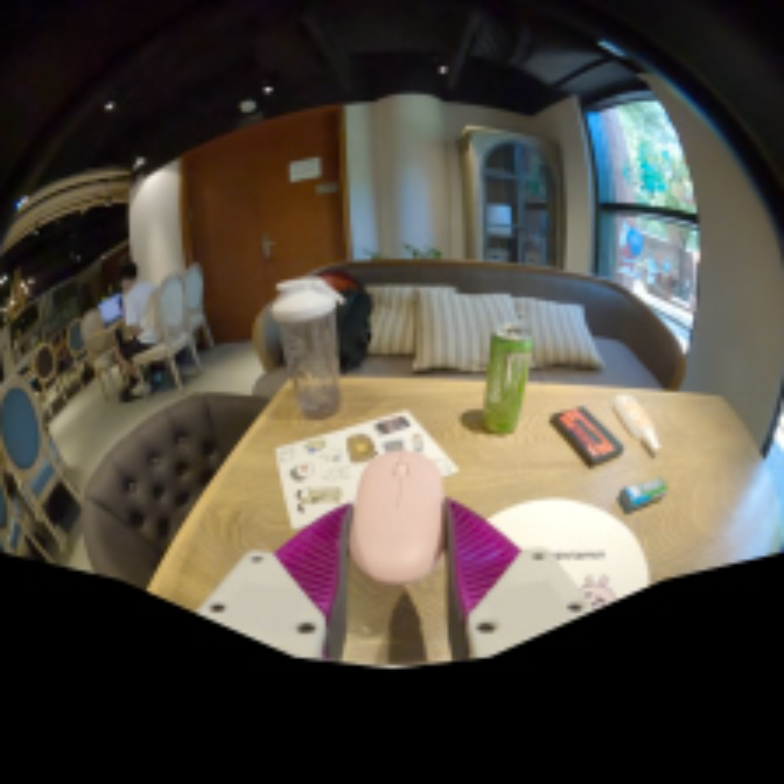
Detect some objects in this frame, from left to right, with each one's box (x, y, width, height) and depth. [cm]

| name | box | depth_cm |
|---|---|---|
| clear plastic bottle | [273, 276, 70, 144] | 39.6 |
| sticker sheet | [276, 410, 182, 118] | 38.4 |
| black backpack | [336, 290, 35, 84] | 129.6 |
| striped pillow | [368, 284, 52, 73] | 129.7 |
| striped pillow | [413, 290, 105, 81] | 116.1 |
| glass door cabinet | [462, 130, 102, 136] | 203.7 |
| green beverage can | [483, 322, 49, 112] | 37.5 |
| white round placemat | [490, 500, 161, 109] | 22.7 |
| striped pillow | [514, 298, 92, 73] | 112.3 |
| black red cassette tape | [550, 406, 73, 60] | 37.4 |

